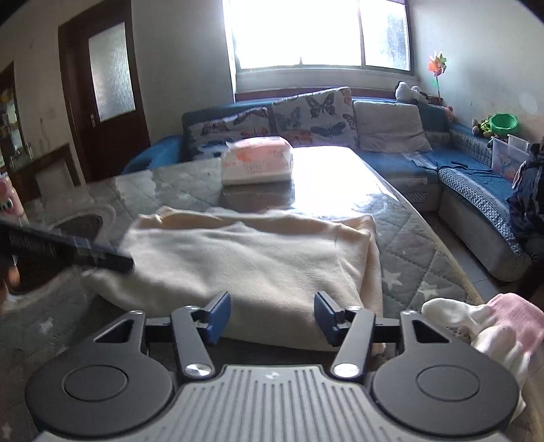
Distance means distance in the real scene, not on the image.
The Euclidean distance from the spot at pixel (286, 286) to the spot at pixel (62, 170) measures 108 inches.
Weighing the spot at pixel (286, 286) against the spot at pixel (62, 170) for camera distance, the nearer is the spot at pixel (286, 286).
The spot at pixel (153, 216) lies at roughly 11 inches from the camera.
From the camera's viewpoint, the closer of the spot at pixel (351, 335) and the spot at pixel (115, 267) is the spot at pixel (351, 335).
The spot at pixel (87, 308) is at a depth of 8 inches.
Measured from the camera, the spot at pixel (167, 82) is 65 inches away.
